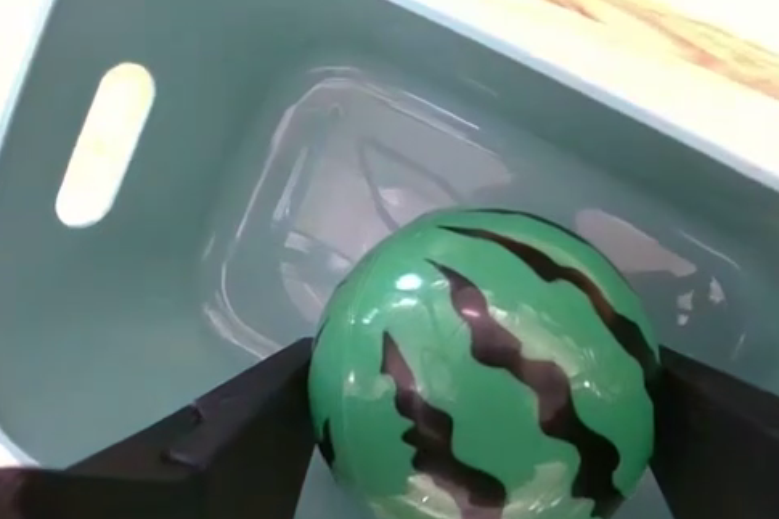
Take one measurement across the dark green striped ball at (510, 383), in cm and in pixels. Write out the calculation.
Physical span ~ 5.4 cm
Endpoints: (309, 383), (649, 383)
Span in pixels = 649 - 309 = 340 px
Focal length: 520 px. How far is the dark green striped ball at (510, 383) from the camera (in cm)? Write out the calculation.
Distance = focal length * physical span / span in pixels = 520 * 5.4 / 340 = 8.3 cm
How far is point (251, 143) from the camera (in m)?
0.14
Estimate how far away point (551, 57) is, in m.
0.12
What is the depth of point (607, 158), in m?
0.12
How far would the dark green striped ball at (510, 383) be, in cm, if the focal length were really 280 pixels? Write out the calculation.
Distance = focal length * physical span / span in pixels = 280 * 5.4 / 340 = 4.4 cm
